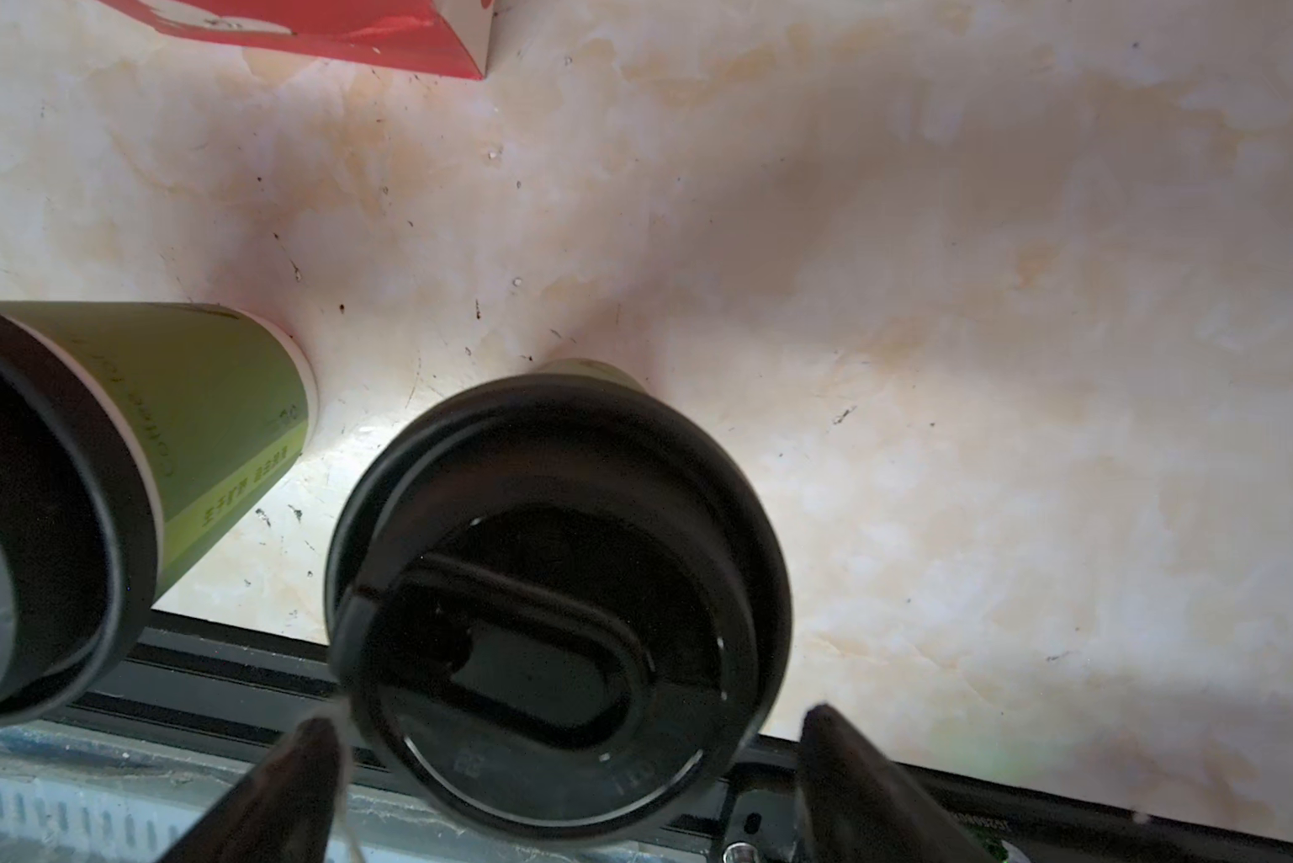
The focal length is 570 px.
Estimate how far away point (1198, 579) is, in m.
0.21
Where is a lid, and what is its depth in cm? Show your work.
Location: (541, 581)
Edge pixels: (391, 446), (725, 765)
Span in the image = √((725 - 391)² + (765 - 446)²) = 462 px
Actual span ≈ 7.9 cm
Distance from the camera = focal length × actual span / span in the image = 570 × 7.9 / 462 = 9.7 cm
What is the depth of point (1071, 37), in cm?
17.1
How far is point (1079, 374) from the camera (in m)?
0.20
